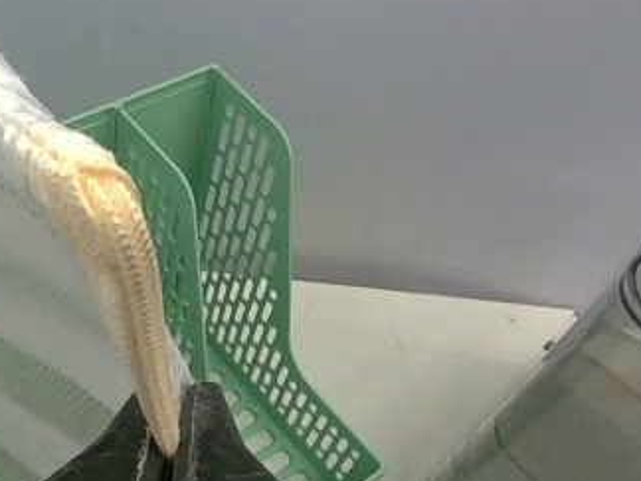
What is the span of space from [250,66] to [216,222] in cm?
12.1

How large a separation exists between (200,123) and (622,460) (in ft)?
1.13

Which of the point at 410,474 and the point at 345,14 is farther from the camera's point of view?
the point at 410,474

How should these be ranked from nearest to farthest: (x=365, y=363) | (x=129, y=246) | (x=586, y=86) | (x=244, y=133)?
(x=129, y=246) < (x=244, y=133) < (x=586, y=86) < (x=365, y=363)

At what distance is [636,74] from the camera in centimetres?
63.9

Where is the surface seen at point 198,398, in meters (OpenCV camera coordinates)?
(-0.020, 0.026, 0.127)

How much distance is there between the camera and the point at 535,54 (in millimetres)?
618

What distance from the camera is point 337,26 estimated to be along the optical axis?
22.94 inches

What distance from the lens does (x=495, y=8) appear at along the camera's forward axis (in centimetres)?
58.5

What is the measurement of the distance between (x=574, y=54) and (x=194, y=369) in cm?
36.5

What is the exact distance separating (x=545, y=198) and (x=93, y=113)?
431 mm

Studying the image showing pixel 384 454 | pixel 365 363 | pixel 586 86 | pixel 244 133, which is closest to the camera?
pixel 244 133

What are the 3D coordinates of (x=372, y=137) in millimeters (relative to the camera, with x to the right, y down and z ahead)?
(41, -84, 667)

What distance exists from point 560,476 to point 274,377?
240 millimetres

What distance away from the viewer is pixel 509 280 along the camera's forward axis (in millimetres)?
821

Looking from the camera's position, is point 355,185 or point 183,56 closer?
point 183,56

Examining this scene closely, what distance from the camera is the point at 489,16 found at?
0.59m

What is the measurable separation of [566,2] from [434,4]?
9.2 centimetres

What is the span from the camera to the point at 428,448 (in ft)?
2.30

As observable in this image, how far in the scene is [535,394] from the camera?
489mm

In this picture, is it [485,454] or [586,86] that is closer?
[485,454]

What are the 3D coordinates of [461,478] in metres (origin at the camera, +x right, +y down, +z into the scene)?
(0.101, 0.171, 0.566)

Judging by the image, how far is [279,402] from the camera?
65.0 centimetres
